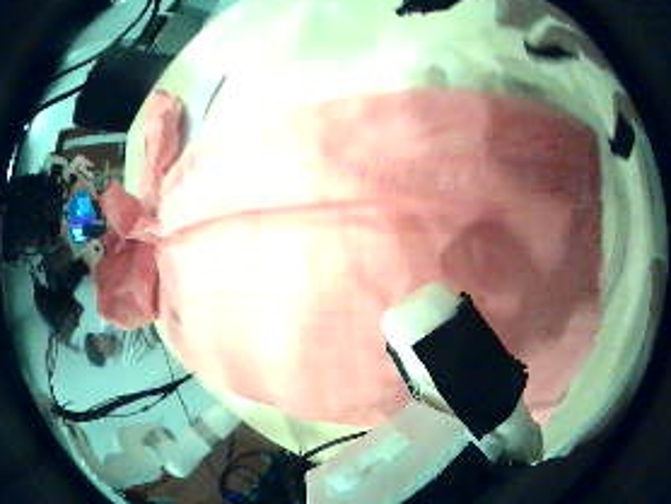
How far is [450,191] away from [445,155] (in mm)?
15

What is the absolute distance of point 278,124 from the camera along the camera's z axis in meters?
0.09

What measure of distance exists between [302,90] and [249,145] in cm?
4.8

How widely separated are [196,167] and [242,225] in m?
0.08

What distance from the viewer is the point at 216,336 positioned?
13.3cm

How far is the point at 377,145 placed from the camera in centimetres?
7.3

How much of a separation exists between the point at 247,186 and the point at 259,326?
4.00 inches

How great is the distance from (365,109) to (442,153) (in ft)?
0.13

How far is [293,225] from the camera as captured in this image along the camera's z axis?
0.10m

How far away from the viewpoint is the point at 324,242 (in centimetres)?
9.5

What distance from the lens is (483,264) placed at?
0.218 ft

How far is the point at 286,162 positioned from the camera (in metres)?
0.09

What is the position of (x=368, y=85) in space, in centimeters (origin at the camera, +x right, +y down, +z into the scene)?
(1.6, -7.9, 6.5)

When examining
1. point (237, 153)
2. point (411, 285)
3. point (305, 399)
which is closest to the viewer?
point (411, 285)

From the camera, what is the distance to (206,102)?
107mm

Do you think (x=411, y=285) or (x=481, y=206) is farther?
(x=411, y=285)

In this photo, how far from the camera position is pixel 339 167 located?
3.22 inches

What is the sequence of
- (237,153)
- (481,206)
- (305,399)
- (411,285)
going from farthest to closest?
(305,399) > (237,153) > (411,285) > (481,206)

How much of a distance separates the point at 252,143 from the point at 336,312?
0.12 m

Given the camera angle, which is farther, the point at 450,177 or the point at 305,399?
the point at 305,399

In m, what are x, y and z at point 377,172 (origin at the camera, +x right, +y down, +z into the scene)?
(0.019, -0.035, 0.076)

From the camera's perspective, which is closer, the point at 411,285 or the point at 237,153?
the point at 411,285

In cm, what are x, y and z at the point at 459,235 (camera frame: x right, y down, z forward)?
(5.3, -0.7, 6.9)
